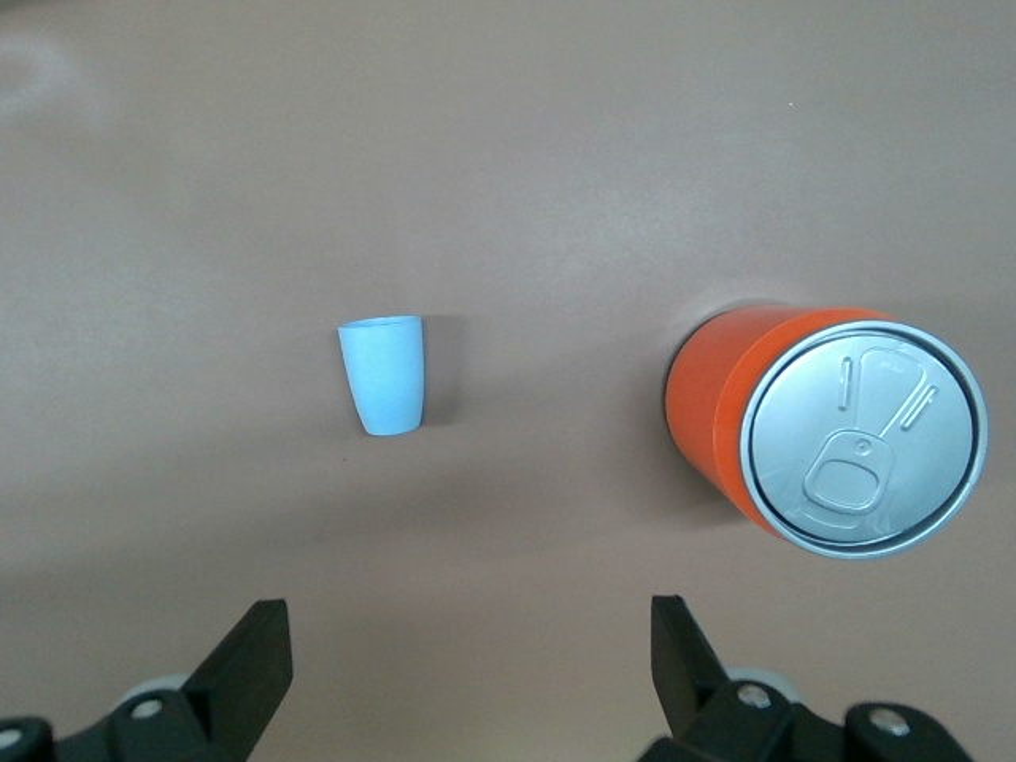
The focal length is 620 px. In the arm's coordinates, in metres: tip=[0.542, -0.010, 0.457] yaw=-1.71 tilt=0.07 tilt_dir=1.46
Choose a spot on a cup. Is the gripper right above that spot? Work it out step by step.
Cup: pixel (383, 348)
Spot straight below the gripper: (527, 388)
Gap right in the picture ≈ -0.128 m
Gap up in the picture ≈ 0.047 m
Picture right, in the arm's axes = (cos(yaw), sin(yaw)) = (cos(-1.71), sin(-1.71)) = (-0.139, -0.990)
Picture up, in the arm's axes = (-sin(yaw), cos(yaw)) = (0.990, -0.139)
Move = gap right × picture right + gap up × picture up = -0.128 × (-0.139, -0.990) + 0.047 × (0.990, -0.139) = (0.064, 0.120) m
Goal = tip + move = (0.542, -0.010) + (0.064, 0.120) = (0.606, 0.110) m
Distance to move = √(0.064² + 0.120²) = 0.136 m
Lined up (within 0.02 m)? 0.136 ≥ 0.02, so no
